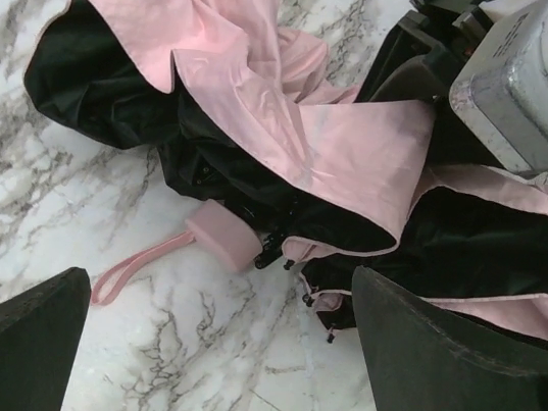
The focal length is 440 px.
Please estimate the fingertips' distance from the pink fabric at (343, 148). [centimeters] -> 8.2 centimeters
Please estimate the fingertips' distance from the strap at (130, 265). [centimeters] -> 15.8 centimeters
